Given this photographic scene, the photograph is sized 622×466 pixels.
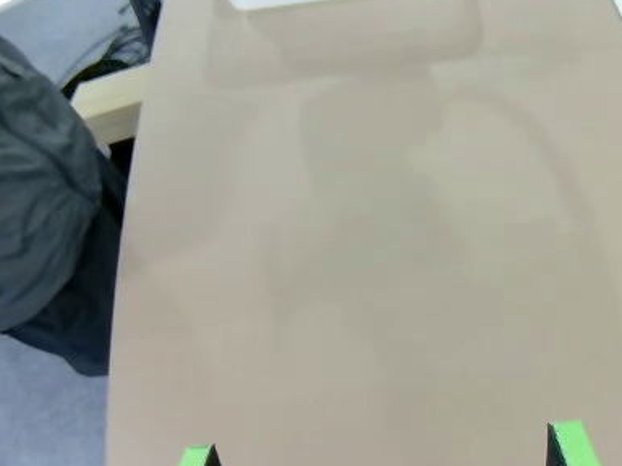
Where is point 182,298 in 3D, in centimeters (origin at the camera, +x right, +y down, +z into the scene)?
(-12.8, 6.3, 56.9)

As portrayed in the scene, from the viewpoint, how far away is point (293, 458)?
18.72 inches

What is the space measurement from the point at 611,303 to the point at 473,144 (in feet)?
0.695

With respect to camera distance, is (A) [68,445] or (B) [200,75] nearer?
(B) [200,75]

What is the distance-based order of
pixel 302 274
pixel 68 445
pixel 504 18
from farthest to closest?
pixel 68 445 > pixel 504 18 > pixel 302 274

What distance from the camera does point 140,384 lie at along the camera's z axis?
538 millimetres

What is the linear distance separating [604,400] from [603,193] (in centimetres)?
20.6

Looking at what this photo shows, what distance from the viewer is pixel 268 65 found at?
27.19 inches

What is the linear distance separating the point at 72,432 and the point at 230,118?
48.89 inches

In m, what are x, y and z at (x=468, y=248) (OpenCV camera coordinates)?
(0.145, 0.013, 0.530)

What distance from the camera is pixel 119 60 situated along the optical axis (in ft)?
6.819

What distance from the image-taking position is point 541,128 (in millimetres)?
573

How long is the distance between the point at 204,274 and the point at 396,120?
254mm

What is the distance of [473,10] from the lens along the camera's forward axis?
668 millimetres

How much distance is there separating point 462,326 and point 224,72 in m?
0.421

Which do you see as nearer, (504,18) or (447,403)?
(447,403)

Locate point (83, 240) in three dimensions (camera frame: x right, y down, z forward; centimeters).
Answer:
(-28.1, 0.5, 68.9)

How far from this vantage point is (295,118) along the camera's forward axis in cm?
64.3

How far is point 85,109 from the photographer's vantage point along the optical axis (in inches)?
67.38

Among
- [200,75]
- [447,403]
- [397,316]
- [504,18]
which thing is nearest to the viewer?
[447,403]

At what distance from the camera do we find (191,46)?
2.425ft

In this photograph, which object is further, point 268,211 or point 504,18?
point 504,18

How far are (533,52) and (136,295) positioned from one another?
0.509 metres
